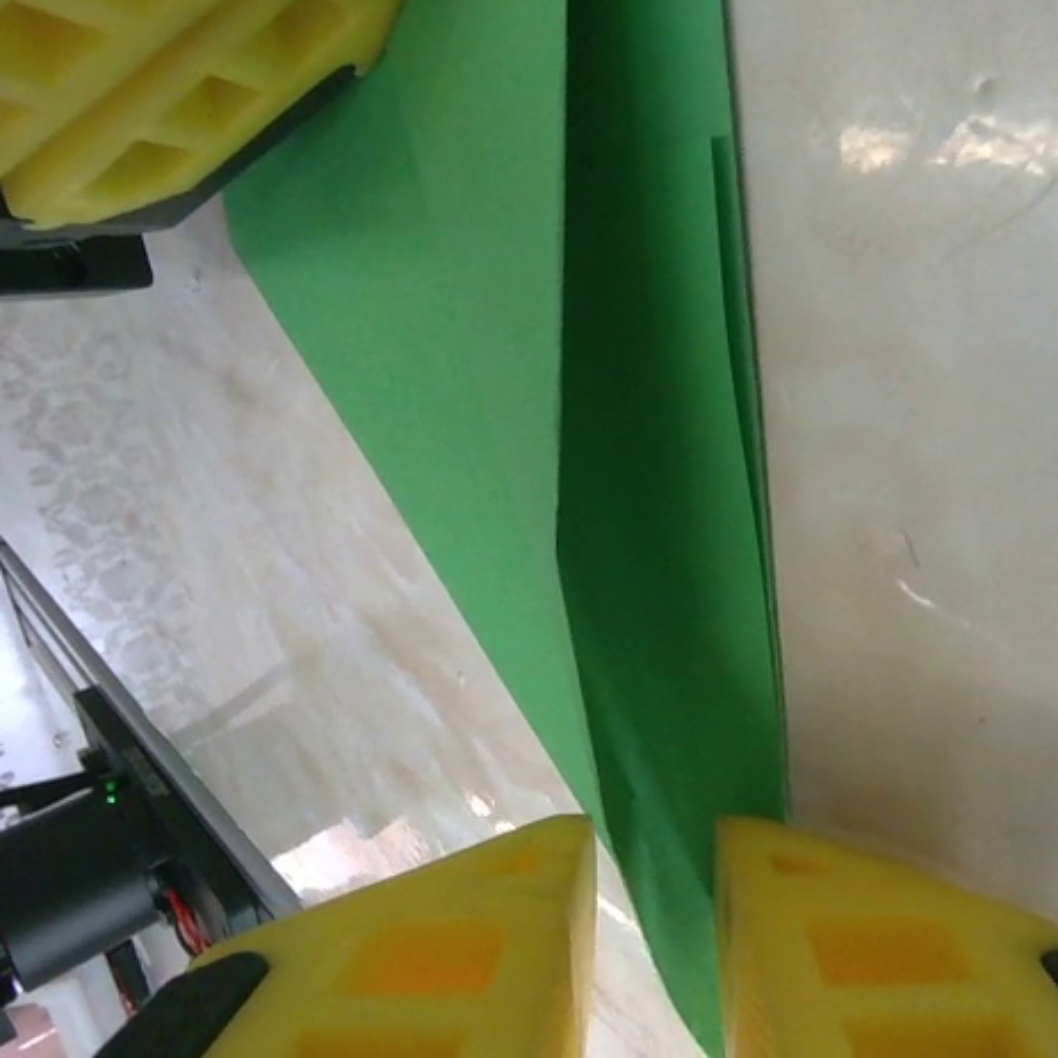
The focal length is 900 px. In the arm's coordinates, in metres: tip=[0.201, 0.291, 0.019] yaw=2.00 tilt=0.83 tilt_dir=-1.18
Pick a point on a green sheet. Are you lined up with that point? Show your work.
Green sheet: pixel (495, 247)
Where the gripper would land, going straight down: (697, 830)
Error right in the image ≈ -0.028 m
Error up in the image ≈ 0.058 m
Image right, in the arm's axes = (cos(yaw), sin(yaw)) = (cos(2.00), sin(2.00)) = (-0.416, 0.909)
Image up, in the arm's axes = (-sin(yaw), cos(yaw)) = (-0.909, -0.416)
Move = error right × image right + error up × image up = -0.028 × (-0.416, 0.909) + 0.058 × (-0.909, -0.416) = (-0.041, -0.050) m
New position = tip + move = (0.201, 0.291) + (-0.041, -0.050) = (0.160, 0.241) m
Length of the move = √((-0.041)² + (-0.050)²) = 0.065 m
Lined up (within 0.02 m)? 0.065 ≥ 0.02, so no
